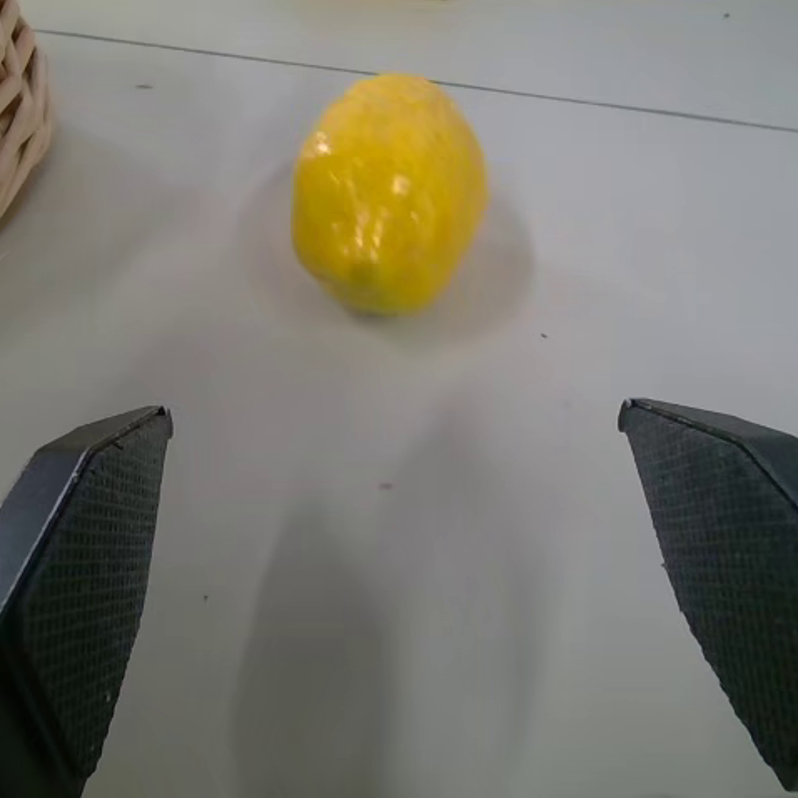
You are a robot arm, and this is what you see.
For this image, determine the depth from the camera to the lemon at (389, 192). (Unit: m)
0.148 m
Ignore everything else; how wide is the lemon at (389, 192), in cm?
4.7 cm
